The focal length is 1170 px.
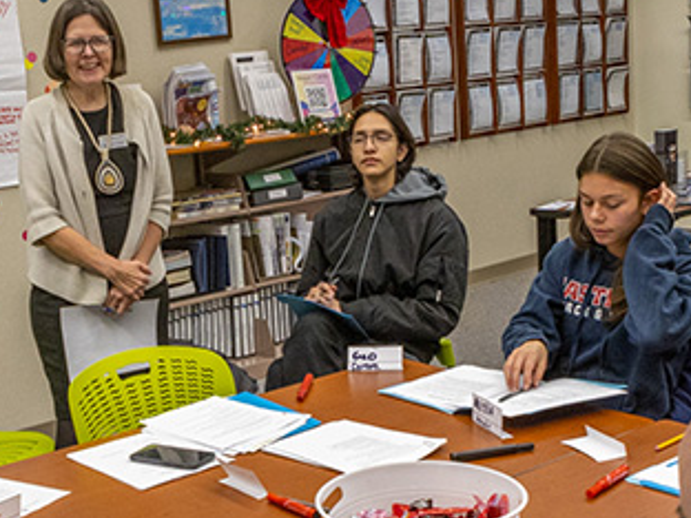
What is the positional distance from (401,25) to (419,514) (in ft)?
16.6

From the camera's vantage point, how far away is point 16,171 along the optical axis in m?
4.48

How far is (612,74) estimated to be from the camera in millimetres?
7959

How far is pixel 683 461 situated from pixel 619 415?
1414mm

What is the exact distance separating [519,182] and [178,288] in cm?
305

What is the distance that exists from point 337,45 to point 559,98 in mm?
1988

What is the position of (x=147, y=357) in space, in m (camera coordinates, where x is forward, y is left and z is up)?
(3.03, 0.52, -0.26)

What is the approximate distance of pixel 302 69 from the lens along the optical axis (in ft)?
19.9

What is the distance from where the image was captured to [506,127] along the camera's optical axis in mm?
7264

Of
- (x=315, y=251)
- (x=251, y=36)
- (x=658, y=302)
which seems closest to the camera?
(x=658, y=302)

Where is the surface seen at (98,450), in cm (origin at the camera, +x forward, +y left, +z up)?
(240, 52, -40)

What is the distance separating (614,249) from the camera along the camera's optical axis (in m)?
3.02

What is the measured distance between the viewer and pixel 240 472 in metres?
2.12

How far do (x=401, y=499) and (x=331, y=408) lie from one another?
764 millimetres

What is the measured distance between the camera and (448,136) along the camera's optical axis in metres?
6.92

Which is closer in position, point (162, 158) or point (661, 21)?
point (162, 158)

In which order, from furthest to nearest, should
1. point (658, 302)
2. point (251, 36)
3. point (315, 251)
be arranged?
1. point (251, 36)
2. point (315, 251)
3. point (658, 302)

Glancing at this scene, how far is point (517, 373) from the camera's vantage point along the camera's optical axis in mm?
2625

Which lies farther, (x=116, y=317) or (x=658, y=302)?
(x=116, y=317)

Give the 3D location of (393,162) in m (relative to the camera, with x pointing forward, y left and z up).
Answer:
(3.66, -0.14, 0.30)

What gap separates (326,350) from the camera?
12.0 ft

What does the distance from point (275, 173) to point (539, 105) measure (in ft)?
8.38
